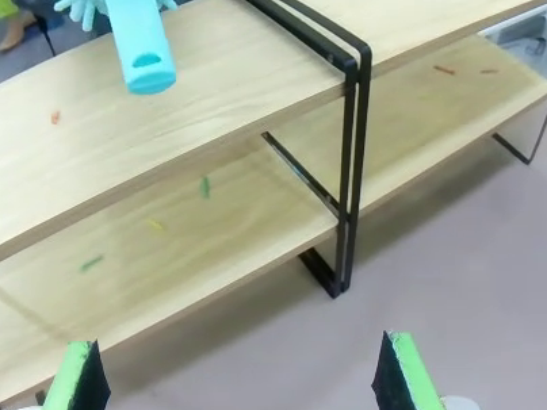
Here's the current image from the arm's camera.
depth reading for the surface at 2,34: 2899 millimetres
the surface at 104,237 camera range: 505 millimetres
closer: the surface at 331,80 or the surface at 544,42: the surface at 331,80
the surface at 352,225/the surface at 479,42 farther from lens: the surface at 479,42
